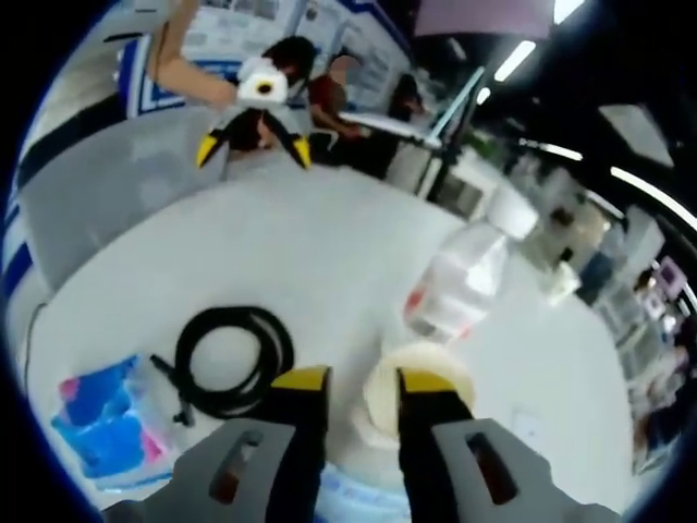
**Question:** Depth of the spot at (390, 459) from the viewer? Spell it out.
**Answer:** Fourteen centimetres

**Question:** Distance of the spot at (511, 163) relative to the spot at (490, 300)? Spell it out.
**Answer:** Five hundred twenty-six centimetres

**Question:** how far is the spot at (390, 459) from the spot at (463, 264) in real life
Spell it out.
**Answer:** Sixteen centimetres

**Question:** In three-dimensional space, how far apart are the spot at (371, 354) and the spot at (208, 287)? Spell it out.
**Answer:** Eighteen centimetres

